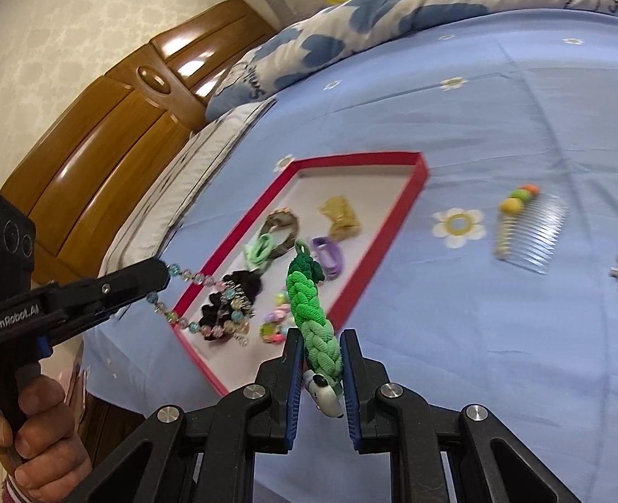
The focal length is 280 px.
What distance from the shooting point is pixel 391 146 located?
33.8 cm

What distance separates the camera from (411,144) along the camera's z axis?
319 mm

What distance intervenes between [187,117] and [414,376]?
1.225 m

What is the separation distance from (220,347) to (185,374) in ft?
0.209

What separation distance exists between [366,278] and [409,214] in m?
0.080

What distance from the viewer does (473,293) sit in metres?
0.172

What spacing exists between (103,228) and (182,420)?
100.8 centimetres

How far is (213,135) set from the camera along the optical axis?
730 millimetres

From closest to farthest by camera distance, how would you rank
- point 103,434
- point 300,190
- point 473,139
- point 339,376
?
1. point 339,376
2. point 473,139
3. point 300,190
4. point 103,434

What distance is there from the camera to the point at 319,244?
28.1 centimetres

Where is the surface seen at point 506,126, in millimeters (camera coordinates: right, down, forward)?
(222, -146, 242)

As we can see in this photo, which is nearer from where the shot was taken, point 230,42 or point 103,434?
point 103,434

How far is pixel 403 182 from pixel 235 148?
581 mm

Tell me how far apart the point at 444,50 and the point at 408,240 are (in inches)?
20.29

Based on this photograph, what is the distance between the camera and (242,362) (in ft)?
0.813

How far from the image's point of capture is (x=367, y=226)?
0.275 metres

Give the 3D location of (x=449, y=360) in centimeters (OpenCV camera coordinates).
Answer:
(8.8, 6.8, 15.4)

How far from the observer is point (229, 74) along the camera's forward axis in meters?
0.941

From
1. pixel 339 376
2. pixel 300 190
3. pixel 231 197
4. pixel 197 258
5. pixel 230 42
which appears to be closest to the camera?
pixel 339 376

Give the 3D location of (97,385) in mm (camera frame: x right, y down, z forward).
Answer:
(-542, 330, 511)

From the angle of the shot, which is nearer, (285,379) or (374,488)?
(285,379)

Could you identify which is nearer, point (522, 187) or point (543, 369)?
point (543, 369)

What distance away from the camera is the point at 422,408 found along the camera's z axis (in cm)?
6.6
